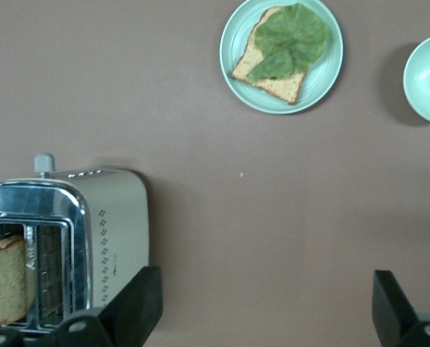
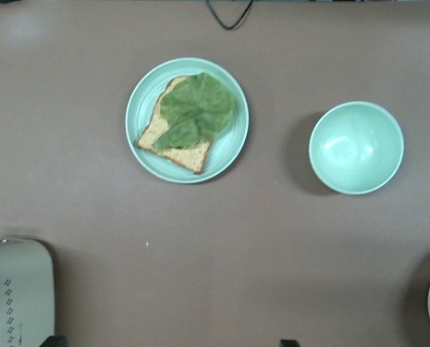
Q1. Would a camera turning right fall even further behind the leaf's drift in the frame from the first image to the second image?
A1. Yes.

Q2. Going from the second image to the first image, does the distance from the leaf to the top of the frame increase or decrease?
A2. Decrease.

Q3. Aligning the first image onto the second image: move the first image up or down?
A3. Down.

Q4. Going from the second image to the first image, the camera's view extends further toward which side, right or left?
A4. Left.

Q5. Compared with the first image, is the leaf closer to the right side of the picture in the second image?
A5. No.

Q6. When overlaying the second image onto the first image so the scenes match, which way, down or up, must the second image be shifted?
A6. Up.

